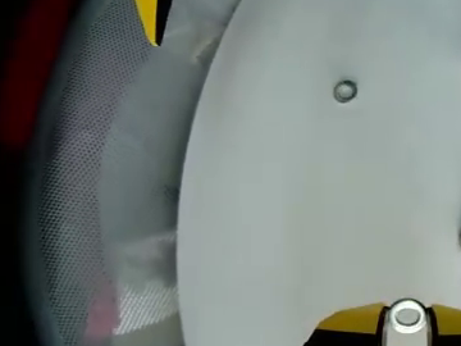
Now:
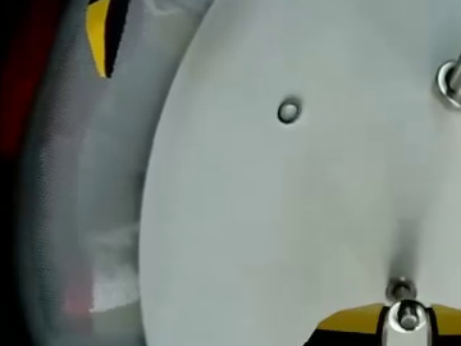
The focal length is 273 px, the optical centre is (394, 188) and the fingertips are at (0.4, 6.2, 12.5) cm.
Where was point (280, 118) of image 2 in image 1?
[336, 97]
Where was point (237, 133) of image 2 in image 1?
[291, 115]
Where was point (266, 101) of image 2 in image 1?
[320, 82]
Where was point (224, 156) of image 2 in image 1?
[278, 138]
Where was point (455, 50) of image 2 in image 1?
out of view
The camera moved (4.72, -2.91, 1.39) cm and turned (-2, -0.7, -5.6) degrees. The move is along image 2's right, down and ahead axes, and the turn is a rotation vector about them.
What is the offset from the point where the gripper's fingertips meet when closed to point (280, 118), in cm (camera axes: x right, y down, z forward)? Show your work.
Same point in image 1: (336, 97)
Lens distortion: too large to triangulate
Depth by eye ≈ 17.7 cm
Right of the camera ≈ -8.1 cm
Down from the camera ≈ -5.0 cm
Offset = (right, down, depth) − fingertips = (-8.1, -5.0, 17.7) − (0.4, 6.2, 12.5) = (-8.5, -11.2, 5.2) cm
Is that point where the fingertips would close? no
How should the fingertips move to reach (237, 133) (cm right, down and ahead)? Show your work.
Same point in image 1: (291, 115)
Lens distortion: too large to triangulate
Depth by eye ≈ 17.5 cm
Right of the camera ≈ -11.7 cm
Down from the camera ≈ -4.0 cm
Offset = (right, down, depth) − fingertips = (-11.7, -4.0, 17.5) − (0.4, 6.2, 12.5) = (-12.1, -10.2, 5.0) cm
Is that point where the fingertips would close? no
